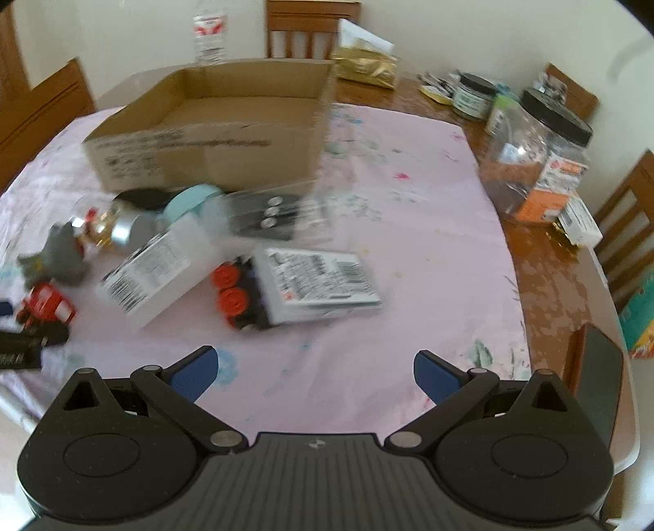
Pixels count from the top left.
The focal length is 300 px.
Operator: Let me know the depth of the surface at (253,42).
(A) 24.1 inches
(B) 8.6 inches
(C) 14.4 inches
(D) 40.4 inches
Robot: D
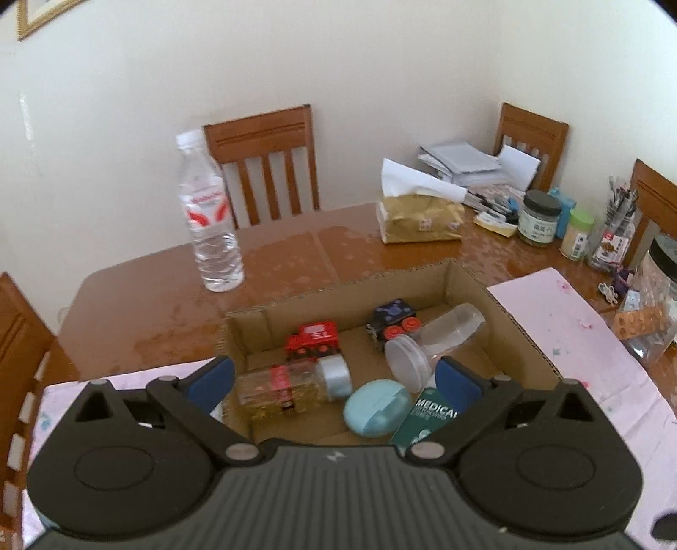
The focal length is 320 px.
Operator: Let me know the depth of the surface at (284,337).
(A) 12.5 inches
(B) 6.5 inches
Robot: A
